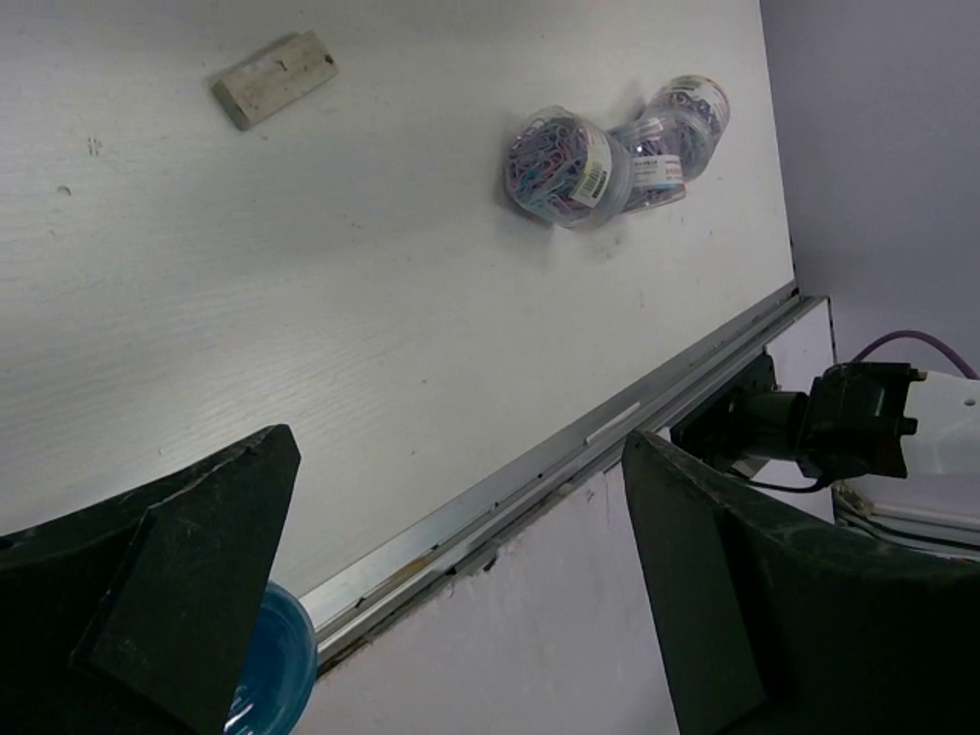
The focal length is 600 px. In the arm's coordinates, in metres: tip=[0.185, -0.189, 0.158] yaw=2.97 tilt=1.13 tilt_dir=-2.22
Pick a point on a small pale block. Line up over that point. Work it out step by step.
Small pale block: at (294, 68)
Going straight down, the gripper lands at: (228, 423)
Error right in the picture ≈ 0.017 m
Error up in the picture ≈ 0.152 m
Picture right, in the arm's axes = (cos(yaw), sin(yaw)) = (cos(2.97), sin(2.97)) = (-0.985, 0.171)
Picture up, in the arm's axes = (-sin(yaw), cos(yaw)) = (-0.171, -0.985)
Move = error right · picture right + error up · picture up = 0.017 · (-0.985, 0.171) + 0.152 · (-0.171, -0.985) = (-0.043, -0.147) m
New position = tip + move = (0.185, -0.189) + (-0.043, -0.147) = (0.142, -0.336) m
Length of the move = √((-0.043)² + (-0.147)²) = 0.153 m
Already lined up (within 0.02 m)? 0.153 ≥ 0.02, so no
